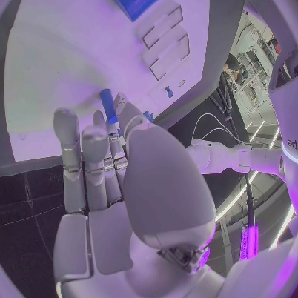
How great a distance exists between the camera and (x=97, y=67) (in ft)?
0.304

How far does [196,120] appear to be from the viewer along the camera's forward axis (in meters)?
0.723

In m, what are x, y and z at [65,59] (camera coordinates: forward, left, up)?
(0.060, 0.083, 0.071)

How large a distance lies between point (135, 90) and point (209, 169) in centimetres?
35.1

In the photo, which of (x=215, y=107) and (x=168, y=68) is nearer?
(x=168, y=68)

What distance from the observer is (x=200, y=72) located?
9.39 inches

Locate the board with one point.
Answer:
(55, 66)

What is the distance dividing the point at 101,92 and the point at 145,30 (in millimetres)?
93

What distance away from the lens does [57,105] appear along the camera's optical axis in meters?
0.092

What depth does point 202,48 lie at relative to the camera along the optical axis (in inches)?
5.95

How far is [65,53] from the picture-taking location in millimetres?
55

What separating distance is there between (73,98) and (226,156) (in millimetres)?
514

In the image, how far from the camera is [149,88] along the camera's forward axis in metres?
0.186

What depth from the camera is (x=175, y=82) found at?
0.216 meters

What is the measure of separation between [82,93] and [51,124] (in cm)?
7.2

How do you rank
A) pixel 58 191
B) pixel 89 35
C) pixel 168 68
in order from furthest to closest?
1. pixel 58 191
2. pixel 168 68
3. pixel 89 35

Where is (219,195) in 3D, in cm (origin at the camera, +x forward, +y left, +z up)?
(91.4, -78.4, -41.8)

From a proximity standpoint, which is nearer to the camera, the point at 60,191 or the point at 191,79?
the point at 191,79
